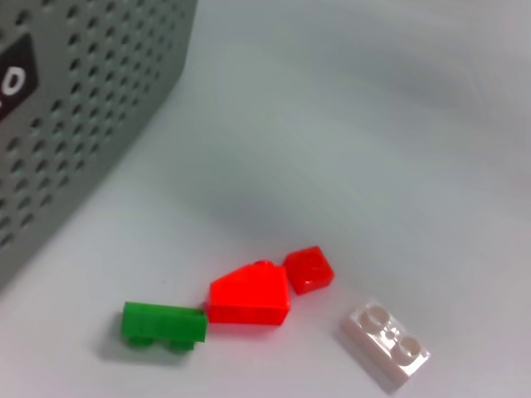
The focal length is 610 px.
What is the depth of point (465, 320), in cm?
25.9
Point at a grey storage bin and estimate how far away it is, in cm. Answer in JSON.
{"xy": [39, 47], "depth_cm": 17.5}
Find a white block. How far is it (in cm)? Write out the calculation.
Pixel: (385, 345)
Opposite edges: (368, 357), (400, 325)
Size in pixels = sqrt((400 - 368)^2 + (357 - 325)^2) = 45 px
Real size ≈ 1.8 cm
Depth = focal length * real size / size in pixels = 610 * 1.8 / 45 = 24.4 cm
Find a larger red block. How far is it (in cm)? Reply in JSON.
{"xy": [249, 295], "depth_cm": 23.7}
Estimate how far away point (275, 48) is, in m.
0.35
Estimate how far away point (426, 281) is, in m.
0.27
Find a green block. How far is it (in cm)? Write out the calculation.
Pixel: (164, 324)
Opposite edges: (120, 324), (205, 332)
Size in pixels = sqrt((205 - 120)^2 + (332 - 324)^2) = 85 px
Real size ≈ 3.1 cm
Depth = focal length * real size / size in pixels = 610 * 3.1 / 85 = 22.2 cm
